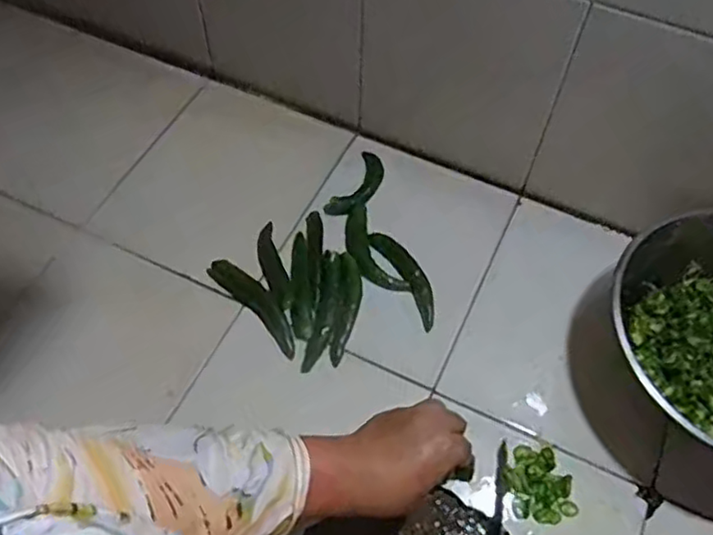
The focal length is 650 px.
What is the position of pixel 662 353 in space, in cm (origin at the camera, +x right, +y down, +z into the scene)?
(27.5, 7.7, 58.4)

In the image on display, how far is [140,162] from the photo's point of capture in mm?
760

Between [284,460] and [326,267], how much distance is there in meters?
0.259

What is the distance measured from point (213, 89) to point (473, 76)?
12.30 inches

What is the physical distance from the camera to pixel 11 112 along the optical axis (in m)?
0.819

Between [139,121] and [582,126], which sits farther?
[139,121]

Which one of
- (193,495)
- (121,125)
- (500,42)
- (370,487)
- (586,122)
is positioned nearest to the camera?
(193,495)

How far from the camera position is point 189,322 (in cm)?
63.9

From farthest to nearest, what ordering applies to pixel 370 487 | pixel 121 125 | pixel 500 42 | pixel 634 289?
pixel 121 125
pixel 500 42
pixel 634 289
pixel 370 487

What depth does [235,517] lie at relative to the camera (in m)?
0.397

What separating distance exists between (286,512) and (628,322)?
1.221 ft

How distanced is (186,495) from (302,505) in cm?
8.0

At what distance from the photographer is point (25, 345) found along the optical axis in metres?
0.631

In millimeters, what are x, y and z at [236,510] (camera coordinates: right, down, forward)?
(-73, 149, 398)

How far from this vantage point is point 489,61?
707mm

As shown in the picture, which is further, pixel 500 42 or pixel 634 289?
pixel 500 42

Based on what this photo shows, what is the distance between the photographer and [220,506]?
1.286ft

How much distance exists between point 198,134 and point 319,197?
0.177 m

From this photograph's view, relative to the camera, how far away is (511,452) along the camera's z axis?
1.848 ft

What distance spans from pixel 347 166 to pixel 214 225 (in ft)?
0.552

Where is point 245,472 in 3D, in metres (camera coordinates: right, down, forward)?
(-0.070, 0.128, 0.408)

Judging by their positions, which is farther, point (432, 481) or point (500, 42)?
point (500, 42)

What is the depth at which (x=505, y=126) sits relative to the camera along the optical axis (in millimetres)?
754
